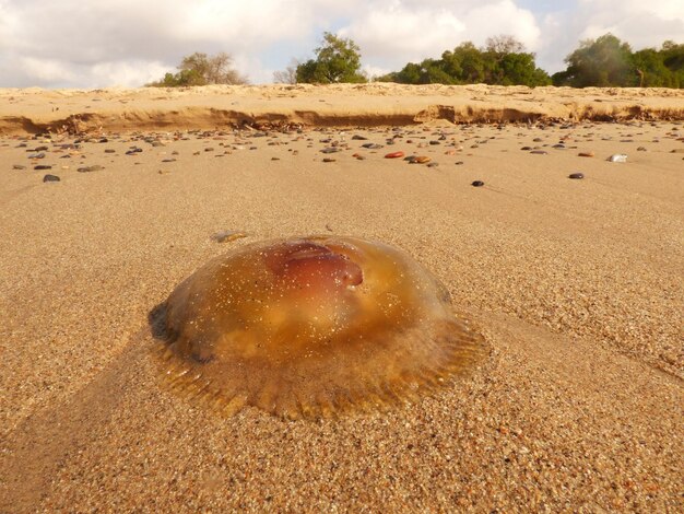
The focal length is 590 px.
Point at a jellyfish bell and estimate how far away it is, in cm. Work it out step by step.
Pixel: (314, 328)
Edge pixels: (163, 330), (480, 335)
Size in pixels = √((480 - 163)² + (335 - 330)²) = 317 px
Real size ≈ 19.0 cm
Depth = focal length × real size / size in pixels = 590 × 19.0 / 317 = 35.4 cm
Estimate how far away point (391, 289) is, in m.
0.357
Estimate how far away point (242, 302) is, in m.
0.352
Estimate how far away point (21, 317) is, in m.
0.376
